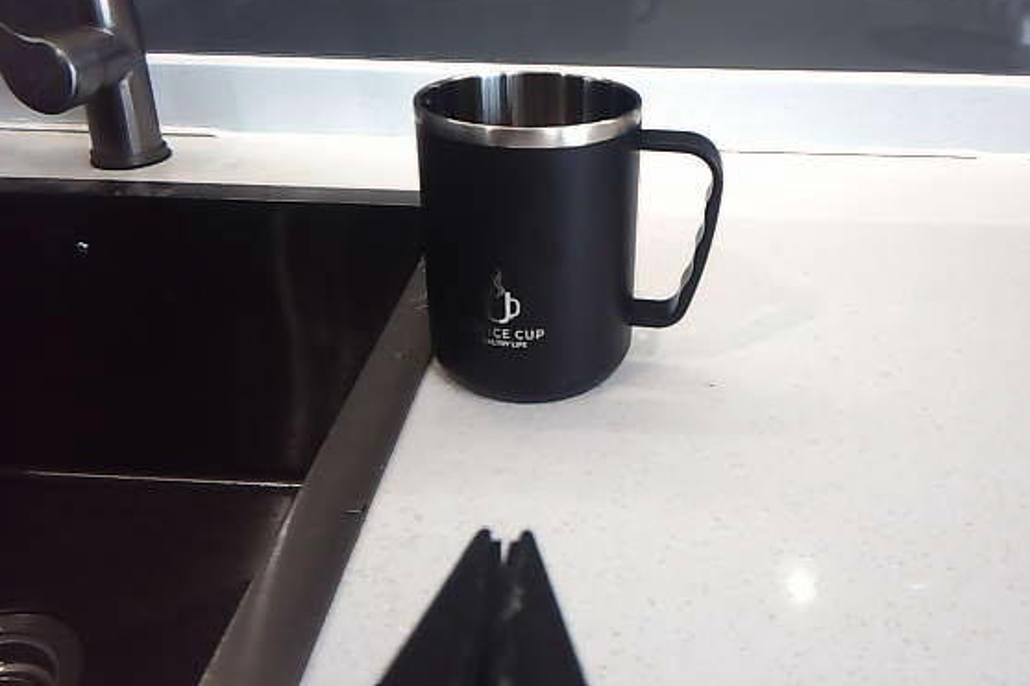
**Question:** How far should the jaws open to grab the mug in inches?
**Answer:** approx. 4.4in

**Question:** camera to the mug distance pls
(in inches)
**Answer:** approx. 11.4in

**Question:** how far apart the mug @ x=527, y=243 and the drain @ x=15, y=651
(in inches)
**Answer:** approx. 7.3in

**Question:** Give me the depth of the drain. (in inches)
**Answer:** approx. 9.0in

